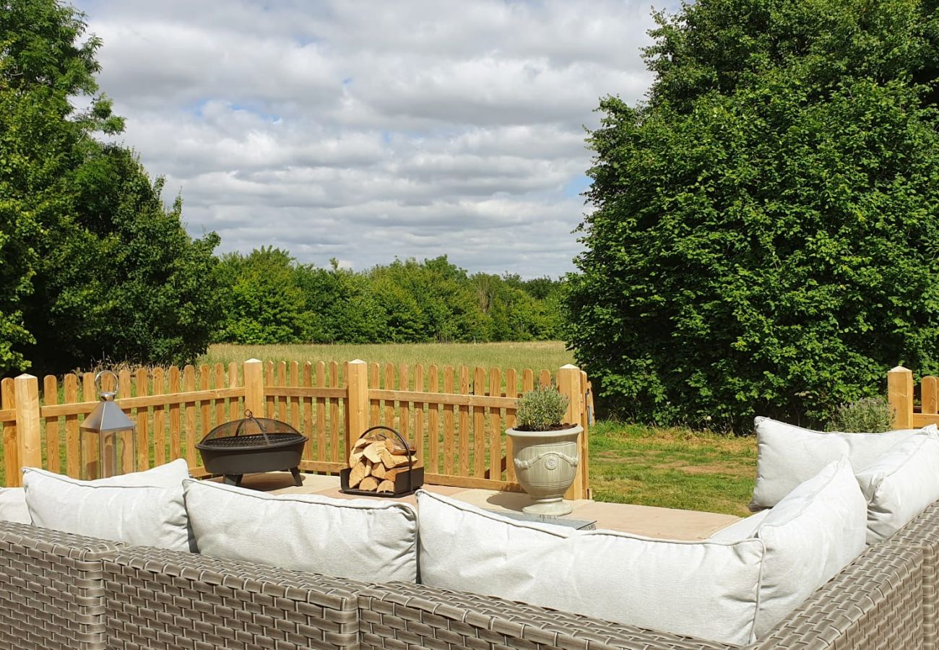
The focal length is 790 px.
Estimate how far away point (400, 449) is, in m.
6.898
